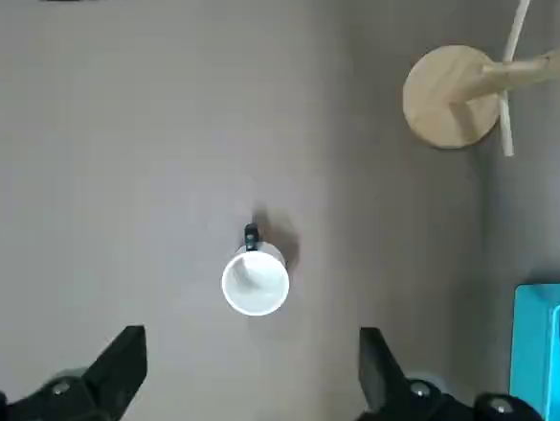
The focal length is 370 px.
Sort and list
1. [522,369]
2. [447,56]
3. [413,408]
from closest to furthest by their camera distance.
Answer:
[413,408] < [447,56] < [522,369]

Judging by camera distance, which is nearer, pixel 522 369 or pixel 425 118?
pixel 425 118

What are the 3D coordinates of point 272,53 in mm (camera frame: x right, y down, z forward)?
(-12, -238, 562)

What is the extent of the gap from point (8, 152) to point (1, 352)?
1.141 ft

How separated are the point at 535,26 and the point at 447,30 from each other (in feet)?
0.42

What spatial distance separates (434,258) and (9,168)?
70.4 cm

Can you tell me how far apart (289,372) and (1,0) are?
74.2 cm

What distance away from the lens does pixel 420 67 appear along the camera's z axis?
55.2 centimetres

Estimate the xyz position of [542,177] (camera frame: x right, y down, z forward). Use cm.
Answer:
(41.6, -5.2, 59.0)

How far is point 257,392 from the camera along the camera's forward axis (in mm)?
645

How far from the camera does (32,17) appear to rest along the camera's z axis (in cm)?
55.3

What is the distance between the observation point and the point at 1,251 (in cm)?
60.6

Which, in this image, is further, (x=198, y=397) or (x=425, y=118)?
(x=198, y=397)

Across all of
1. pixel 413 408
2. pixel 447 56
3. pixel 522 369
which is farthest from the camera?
pixel 522 369

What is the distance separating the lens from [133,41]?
55.9 cm

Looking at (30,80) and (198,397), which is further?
(198,397)

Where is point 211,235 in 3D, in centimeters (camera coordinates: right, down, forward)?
(-11.2, 4.0, 60.4)

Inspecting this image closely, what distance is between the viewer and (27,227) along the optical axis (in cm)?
60.0

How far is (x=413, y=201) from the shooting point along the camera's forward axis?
23.46 inches

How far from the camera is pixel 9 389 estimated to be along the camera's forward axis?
64.3 centimetres

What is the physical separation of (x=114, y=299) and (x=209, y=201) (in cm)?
23.5

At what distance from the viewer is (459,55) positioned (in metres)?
0.55

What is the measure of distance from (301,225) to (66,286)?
16.02 inches
